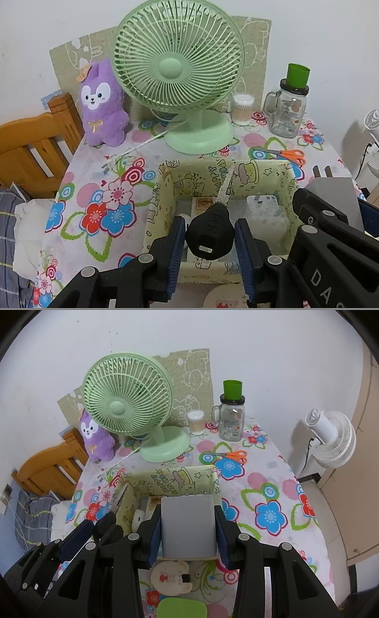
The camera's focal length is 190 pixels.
From the look of it, the white charger at column 264, row 204 is 252 mm from the camera.
The estimated depth of the green desk fan at column 179, row 71 from the camera is 269 mm.
From the viewpoint of this photo, the small knife at column 210, row 232 is 113 mm away.
Between the grey block at column 330, row 191 and the cotton-swab tub at column 242, row 109, the one closer to the camera is the grey block.
Of the purple plush at column 103, row 106 and the yellow cartoon-print box at column 161, row 194, the camera is farther from the purple plush.
Looking through the camera, the spot at column 248, row 79 is about 503 mm away.
